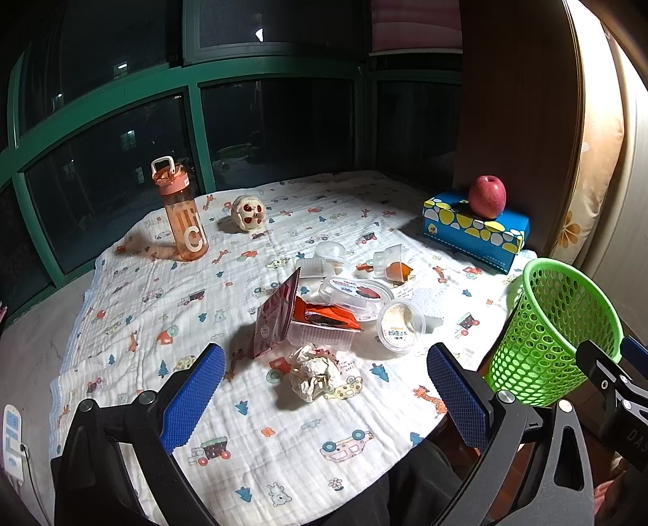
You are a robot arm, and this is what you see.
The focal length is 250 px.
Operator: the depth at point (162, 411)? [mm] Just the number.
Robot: 60
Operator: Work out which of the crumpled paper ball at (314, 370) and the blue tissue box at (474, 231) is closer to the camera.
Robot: crumpled paper ball
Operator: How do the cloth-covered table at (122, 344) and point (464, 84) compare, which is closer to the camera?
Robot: cloth-covered table at (122, 344)
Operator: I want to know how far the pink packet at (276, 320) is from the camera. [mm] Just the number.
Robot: 259
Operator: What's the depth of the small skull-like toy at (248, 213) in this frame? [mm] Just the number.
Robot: 550
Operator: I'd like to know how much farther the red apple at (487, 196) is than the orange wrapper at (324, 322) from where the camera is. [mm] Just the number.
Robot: 82
